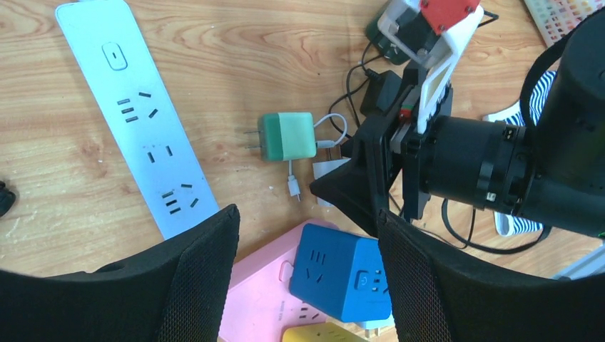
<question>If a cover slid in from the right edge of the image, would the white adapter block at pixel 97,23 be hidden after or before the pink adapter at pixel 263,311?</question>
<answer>after</answer>
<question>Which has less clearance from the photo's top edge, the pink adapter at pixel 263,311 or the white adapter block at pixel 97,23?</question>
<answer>the white adapter block</answer>
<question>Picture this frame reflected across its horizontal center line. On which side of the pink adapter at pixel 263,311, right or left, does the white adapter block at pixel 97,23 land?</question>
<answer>left</answer>
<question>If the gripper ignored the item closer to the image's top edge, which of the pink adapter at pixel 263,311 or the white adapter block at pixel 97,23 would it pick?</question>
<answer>the pink adapter</answer>
